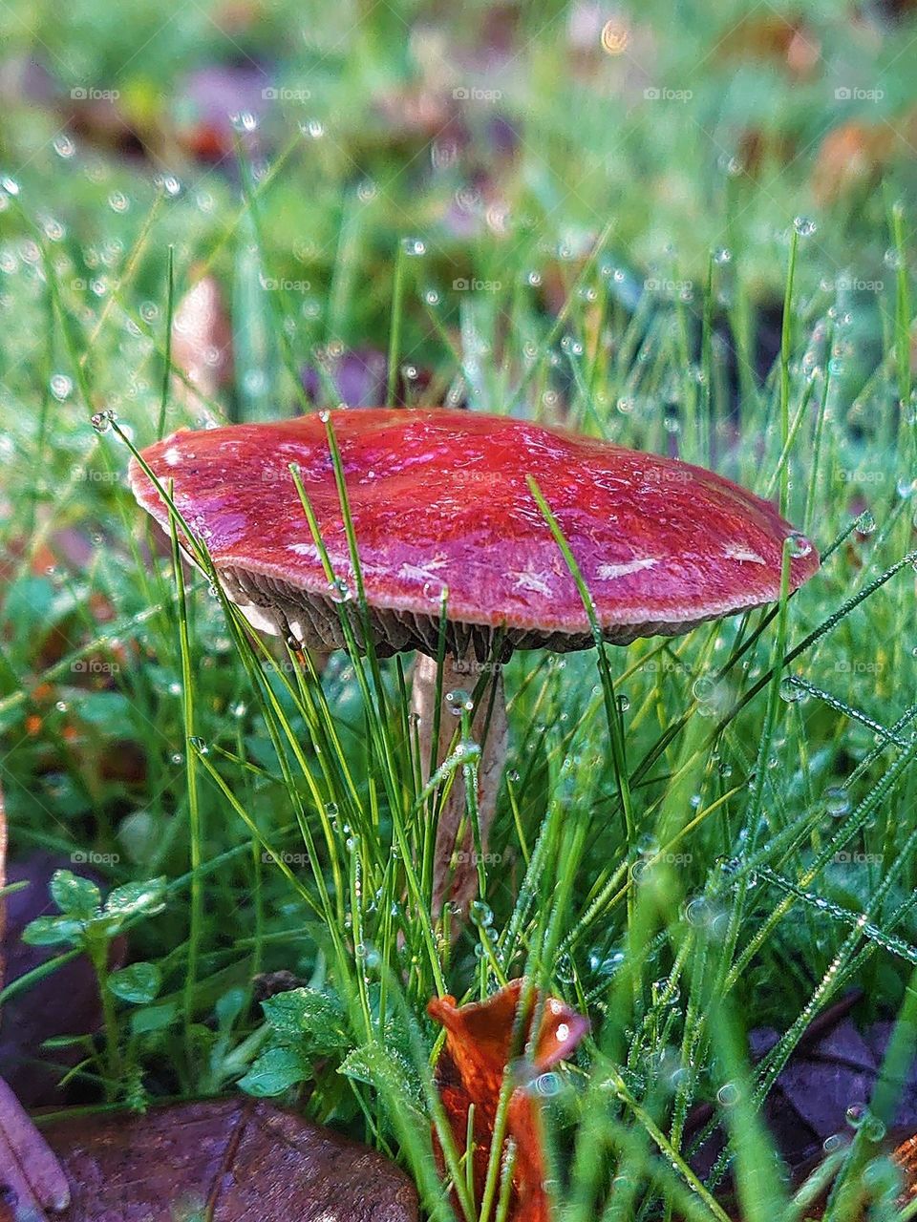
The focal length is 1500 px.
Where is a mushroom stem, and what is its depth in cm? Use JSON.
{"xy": [458, 790], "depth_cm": 14.5}
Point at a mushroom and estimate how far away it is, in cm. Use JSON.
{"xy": [468, 555], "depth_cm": 11.5}
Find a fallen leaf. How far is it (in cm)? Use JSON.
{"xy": [201, 345], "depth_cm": 26.8}
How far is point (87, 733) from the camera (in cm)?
16.7
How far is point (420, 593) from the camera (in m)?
0.113
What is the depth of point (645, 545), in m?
0.119
